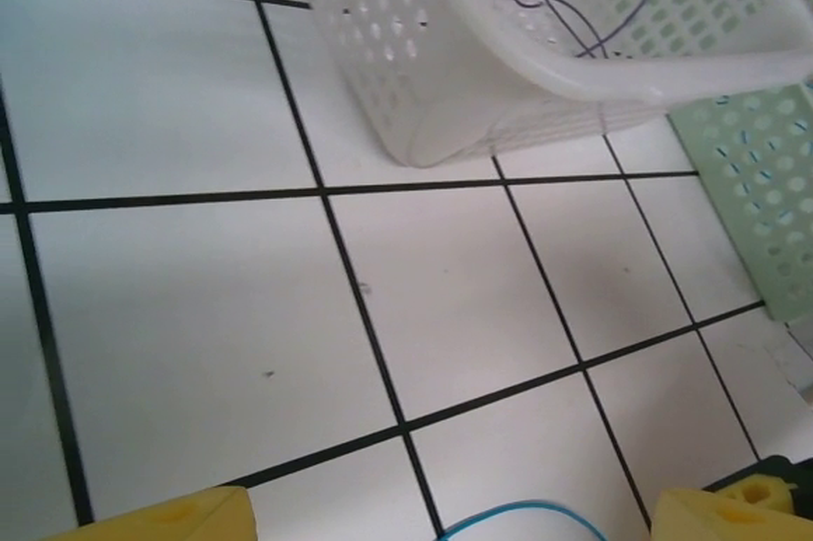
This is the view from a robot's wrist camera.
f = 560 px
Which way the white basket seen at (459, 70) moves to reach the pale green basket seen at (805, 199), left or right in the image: right.
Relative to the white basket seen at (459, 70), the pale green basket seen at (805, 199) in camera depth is farther.
